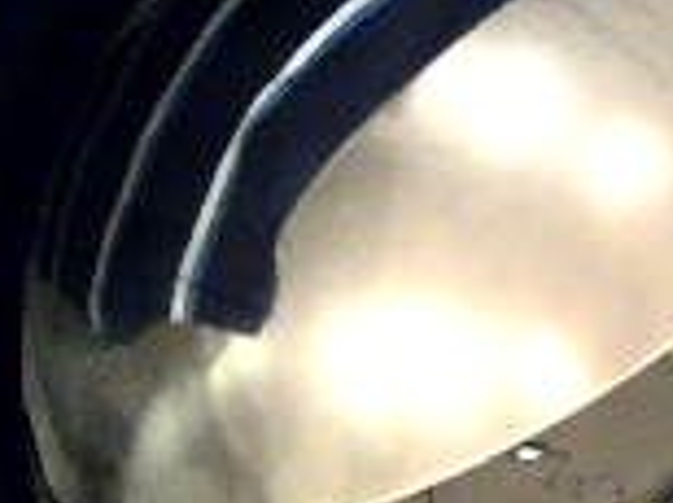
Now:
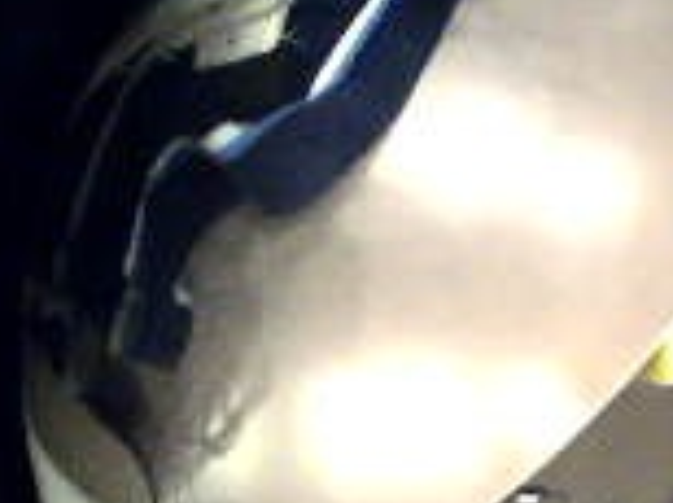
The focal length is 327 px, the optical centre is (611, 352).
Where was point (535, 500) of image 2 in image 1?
[535, 456]
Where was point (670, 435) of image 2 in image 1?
out of view
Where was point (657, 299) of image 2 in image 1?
out of view
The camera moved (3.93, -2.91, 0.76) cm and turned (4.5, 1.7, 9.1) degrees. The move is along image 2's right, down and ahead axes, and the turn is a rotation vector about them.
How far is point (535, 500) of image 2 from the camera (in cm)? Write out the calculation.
In image 1: (535, 456)
Lens distortion: too large to triangulate
Estimated depth: about 126.4 cm
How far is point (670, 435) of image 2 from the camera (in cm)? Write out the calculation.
In image 1: out of view, so can't triangulate
Estimated depth: about 182.3 cm
